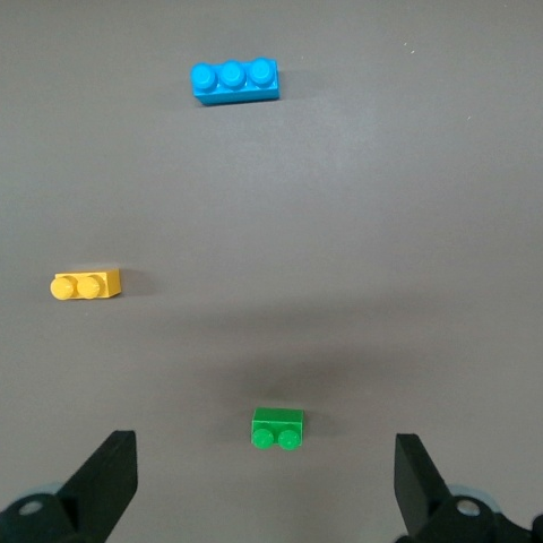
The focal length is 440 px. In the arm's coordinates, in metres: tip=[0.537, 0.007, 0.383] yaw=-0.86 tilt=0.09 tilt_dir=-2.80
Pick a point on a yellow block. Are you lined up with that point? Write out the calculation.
Yellow block: at (79, 285)
Going straight down, the gripper lands at: (297, 272)
Offset right in the picture ~ -0.251 m
Offset up in the picture ~ -0.005 m
Picture right, in the arm's axes = (cos(yaw), sin(yaw)) = (cos(-0.86), sin(-0.86)) = (0.652, -0.758)
Picture up, in the arm's axes = (-sin(yaw), cos(yaw)) = (0.758, 0.652)
Move = offset right * picture right + offset up * picture up = -0.251 * (0.652, -0.758) + (-0.005) * (0.758, 0.652) = (-0.167, 0.187) m
Target = tip + move = (0.537, 0.007) + (-0.167, 0.187) = (0.370, 0.194) m
Distance to move = sqrt((-0.167)**2 + 0.187**2) = 0.251 m
Lined up (within 0.02 m)? 0.251 >= 0.02, so no
